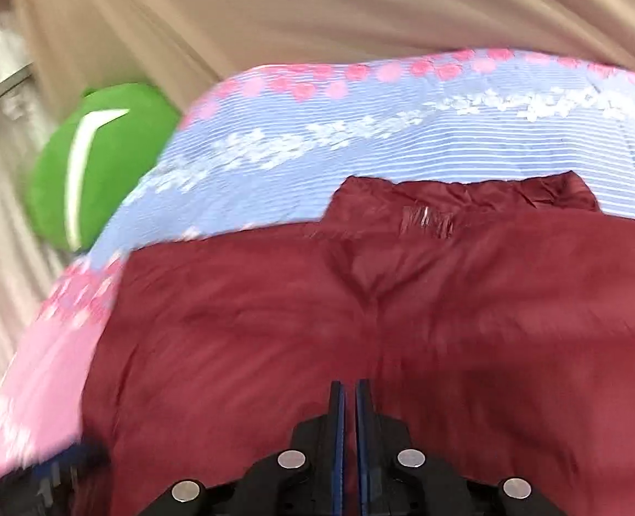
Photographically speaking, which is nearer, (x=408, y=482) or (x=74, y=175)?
(x=408, y=482)

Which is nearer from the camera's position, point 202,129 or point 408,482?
point 408,482

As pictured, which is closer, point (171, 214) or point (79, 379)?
point (79, 379)

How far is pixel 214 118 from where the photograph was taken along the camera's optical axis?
0.470m

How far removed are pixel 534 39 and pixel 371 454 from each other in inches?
18.44

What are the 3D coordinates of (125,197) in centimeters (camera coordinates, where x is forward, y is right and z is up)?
(54.1, -35.4, 12.1)

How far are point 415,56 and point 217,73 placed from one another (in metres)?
0.326

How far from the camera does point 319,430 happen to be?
85 mm

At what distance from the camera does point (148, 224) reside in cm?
46.9

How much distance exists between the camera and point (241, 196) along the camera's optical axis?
39.0 cm

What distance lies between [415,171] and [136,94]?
0.576 m

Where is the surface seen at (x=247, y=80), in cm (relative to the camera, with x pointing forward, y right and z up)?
(45.8, -11.2, 27.4)

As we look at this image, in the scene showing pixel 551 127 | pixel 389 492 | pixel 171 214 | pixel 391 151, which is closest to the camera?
pixel 389 492

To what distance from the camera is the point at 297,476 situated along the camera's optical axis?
0.212 feet

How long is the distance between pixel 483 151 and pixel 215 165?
1.125ft

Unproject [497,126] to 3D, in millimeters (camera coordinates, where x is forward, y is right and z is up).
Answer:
(262, 162, 127)

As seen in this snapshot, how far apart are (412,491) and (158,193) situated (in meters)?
0.543

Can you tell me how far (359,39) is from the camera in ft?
1.296

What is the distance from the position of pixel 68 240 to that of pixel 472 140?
704 millimetres

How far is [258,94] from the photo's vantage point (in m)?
0.451

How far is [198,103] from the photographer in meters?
0.502

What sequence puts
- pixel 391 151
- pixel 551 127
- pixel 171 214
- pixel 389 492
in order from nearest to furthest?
pixel 389 492
pixel 551 127
pixel 391 151
pixel 171 214

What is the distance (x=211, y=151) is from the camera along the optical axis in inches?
18.22
